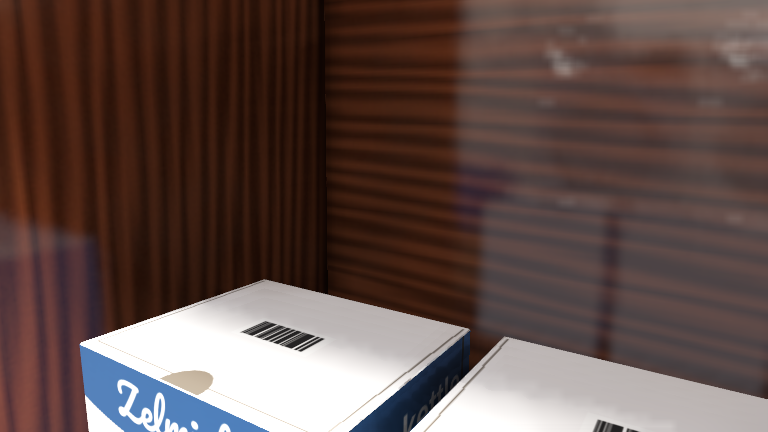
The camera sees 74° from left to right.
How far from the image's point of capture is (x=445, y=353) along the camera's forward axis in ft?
1.12

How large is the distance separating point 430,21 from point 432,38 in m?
0.02

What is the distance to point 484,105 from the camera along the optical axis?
24.76 inches

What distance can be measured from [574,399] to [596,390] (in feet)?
0.06

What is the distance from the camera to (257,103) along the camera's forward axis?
2.145 ft

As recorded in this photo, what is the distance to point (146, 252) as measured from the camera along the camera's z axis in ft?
1.79

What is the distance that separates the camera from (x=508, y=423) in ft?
0.85

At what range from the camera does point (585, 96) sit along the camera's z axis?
56.6 cm

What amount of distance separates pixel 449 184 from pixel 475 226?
0.211ft

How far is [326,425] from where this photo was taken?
10.06 inches

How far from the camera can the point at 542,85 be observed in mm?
588

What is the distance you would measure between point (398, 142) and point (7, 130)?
433 mm

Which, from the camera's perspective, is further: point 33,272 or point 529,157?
point 529,157

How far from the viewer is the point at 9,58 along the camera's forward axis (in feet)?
1.38

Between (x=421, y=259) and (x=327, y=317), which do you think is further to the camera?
(x=421, y=259)

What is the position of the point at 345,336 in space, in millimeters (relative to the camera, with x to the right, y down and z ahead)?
(-27, 84, 360)

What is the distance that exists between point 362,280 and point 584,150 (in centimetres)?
36.5

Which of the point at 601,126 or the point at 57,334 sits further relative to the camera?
the point at 601,126

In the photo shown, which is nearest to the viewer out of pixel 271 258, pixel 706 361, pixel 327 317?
pixel 327 317

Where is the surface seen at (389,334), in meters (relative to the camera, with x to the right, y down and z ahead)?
(0.004, 0.084, 0.364)

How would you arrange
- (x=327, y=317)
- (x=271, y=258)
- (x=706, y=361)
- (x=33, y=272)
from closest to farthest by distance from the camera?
(x=327, y=317) → (x=33, y=272) → (x=706, y=361) → (x=271, y=258)

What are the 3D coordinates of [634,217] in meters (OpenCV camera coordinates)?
(0.272, 0.002, 0.558)

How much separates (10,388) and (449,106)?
542mm
